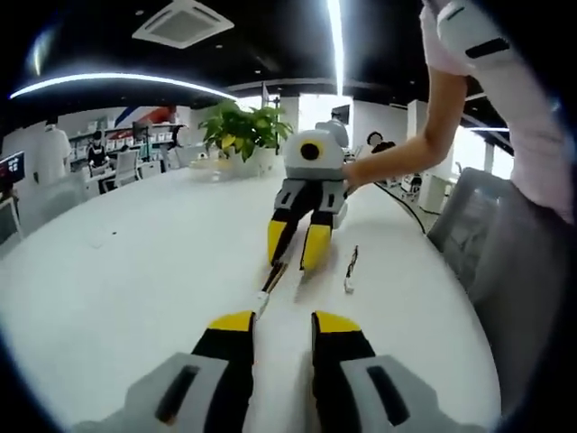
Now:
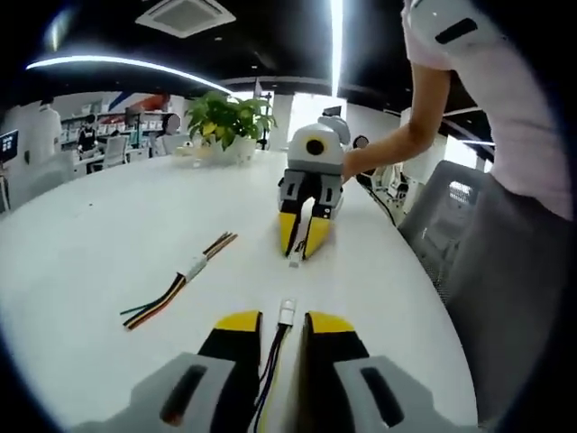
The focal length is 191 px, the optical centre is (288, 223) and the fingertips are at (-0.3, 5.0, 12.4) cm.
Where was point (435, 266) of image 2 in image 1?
[459, 263]
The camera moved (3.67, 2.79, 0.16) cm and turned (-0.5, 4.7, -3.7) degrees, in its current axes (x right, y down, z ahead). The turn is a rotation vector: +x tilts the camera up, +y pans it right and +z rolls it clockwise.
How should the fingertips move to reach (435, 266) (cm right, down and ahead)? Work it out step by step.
Same point in image 1: (459, 263)
Lens distortion: too large to triangulate
Depth by eye ≈ 18.9 cm
Right of the camera ≈ 19.3 cm
Down from the camera ≈ 5.7 cm
Offset = (right, down, depth) - fingertips = (19.3, 5.7, 18.9) - (-0.3, 5.0, 12.4) = (19.6, 0.7, 6.5) cm
If I closed now, would that point be between the fingertips? no
